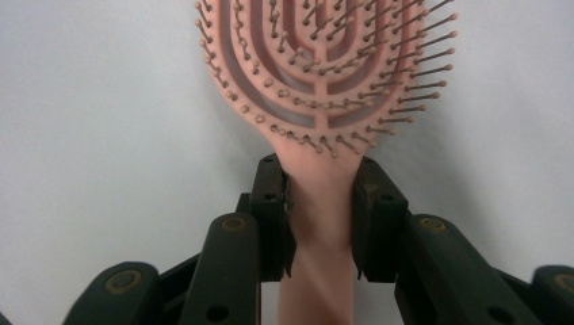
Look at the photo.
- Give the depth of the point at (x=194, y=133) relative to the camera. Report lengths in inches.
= 4.1
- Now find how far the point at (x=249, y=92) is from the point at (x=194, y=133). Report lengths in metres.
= 0.035
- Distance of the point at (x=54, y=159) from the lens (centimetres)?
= 10.2
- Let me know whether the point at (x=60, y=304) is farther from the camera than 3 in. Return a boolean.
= True
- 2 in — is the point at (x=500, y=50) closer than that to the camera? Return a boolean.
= False
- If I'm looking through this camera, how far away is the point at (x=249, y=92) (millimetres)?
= 78
